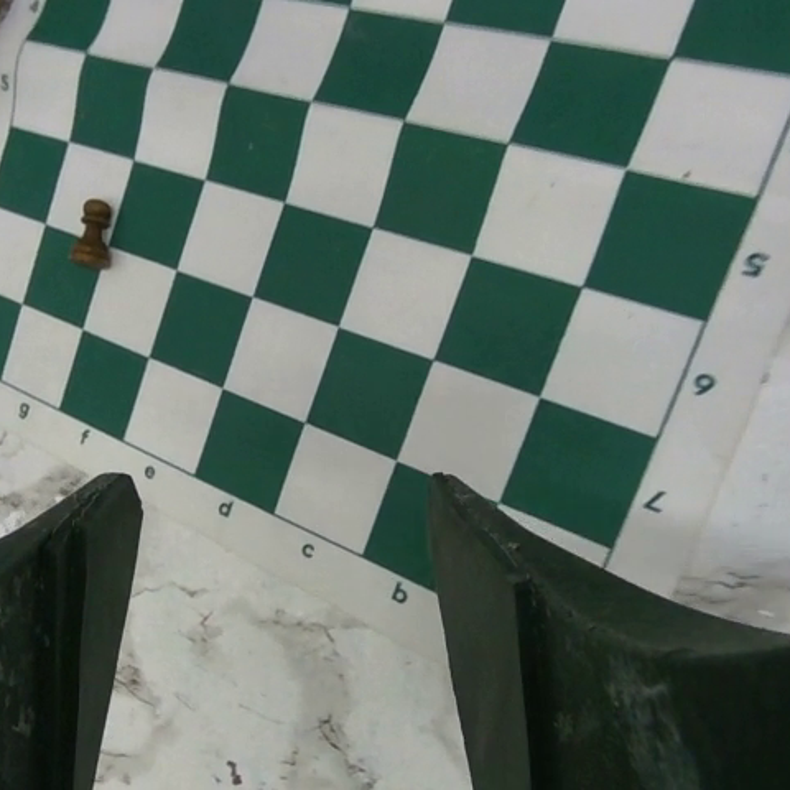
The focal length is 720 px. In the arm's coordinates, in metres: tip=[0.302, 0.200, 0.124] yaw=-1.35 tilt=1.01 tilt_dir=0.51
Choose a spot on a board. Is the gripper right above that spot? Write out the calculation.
Board: at (473, 204)
Spot straight below the gripper: (420, 472)
Offset right in the picture ~ 0.022 m
Offset up in the picture ~ 0.089 m
Picture right, in the arm's axes = (cos(yaw), sin(yaw)) = (cos(-1.35), sin(-1.35)) = (0.219, -0.976)
Picture up, in the arm's axes = (-sin(yaw), cos(yaw)) = (0.976, 0.219)
Move = offset right * picture right + offset up * picture up = 0.022 * (0.219, -0.976) + 0.089 * (0.976, 0.219) = (0.092, -0.002) m
Target = tip + move = (0.302, 0.200) + (0.092, -0.002) = (0.394, 0.198) m
Distance to move = sqrt(0.092**2 + (-0.002)**2) = 0.092 m
Lined up (within 0.02 m)? 0.092 >= 0.02, so no
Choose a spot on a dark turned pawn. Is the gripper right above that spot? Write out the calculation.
Dark turned pawn: at (89, 250)
Spot straight below the gripper: (420, 472)
Offset right in the picture ~ -0.131 m
Offset up in the picture ~ 0.090 m
Picture right, in the arm's axes = (cos(yaw), sin(yaw)) = (cos(-1.35), sin(-1.35)) = (0.219, -0.976)
Picture up, in the arm's axes = (-sin(yaw), cos(yaw)) = (0.976, 0.219)
Move = offset right * picture right + offset up * picture up = -0.131 * (0.219, -0.976) + 0.090 * (0.976, 0.219) = (0.059, 0.148) m
Target = tip + move = (0.302, 0.200) + (0.059, 0.148) = (0.361, 0.348) m
Distance to move = sqrt(0.059**2 + 0.148**2) = 0.159 m
Lined up (within 0.02 m)? 0.159 >= 0.02, so no
